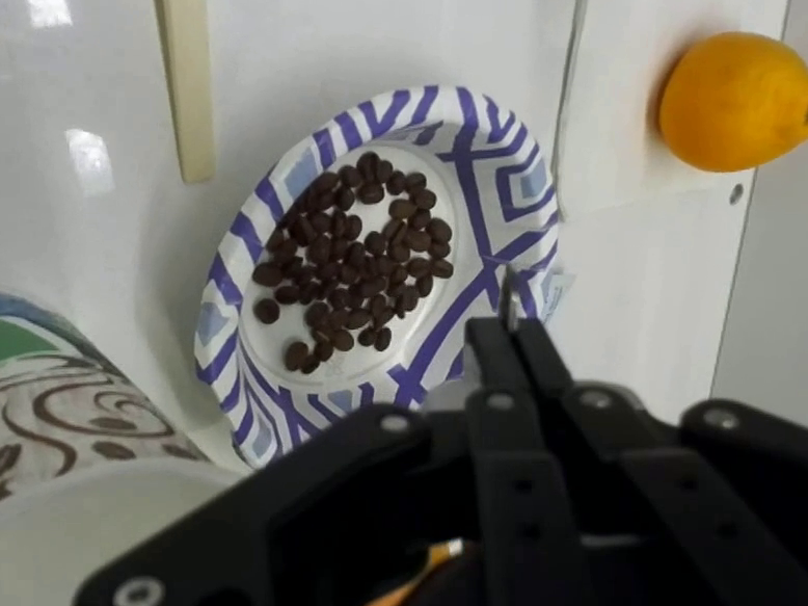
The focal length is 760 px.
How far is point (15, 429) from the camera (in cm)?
14.2
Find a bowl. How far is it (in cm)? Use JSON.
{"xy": [432, 128], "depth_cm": 24.7}
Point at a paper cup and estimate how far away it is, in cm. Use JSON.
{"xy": [26, 468], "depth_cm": 13.0}
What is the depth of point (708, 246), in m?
0.429
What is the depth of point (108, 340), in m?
0.243
